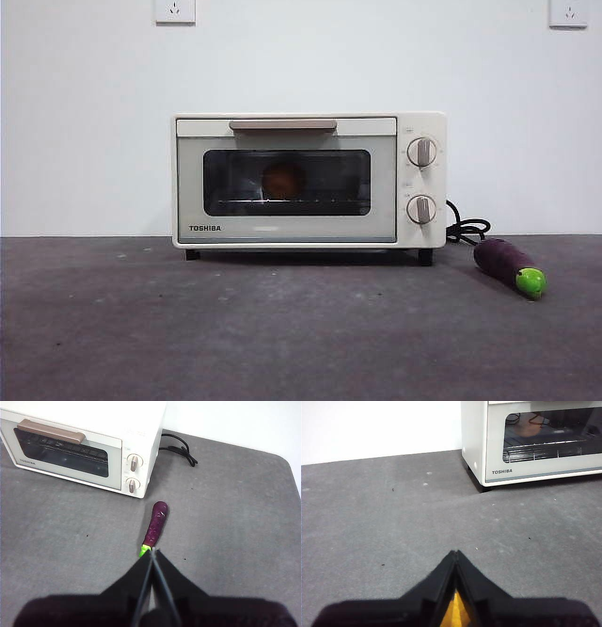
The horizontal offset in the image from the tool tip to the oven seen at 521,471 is 13.3 cm to the right.
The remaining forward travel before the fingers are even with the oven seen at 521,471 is 32.7 cm.
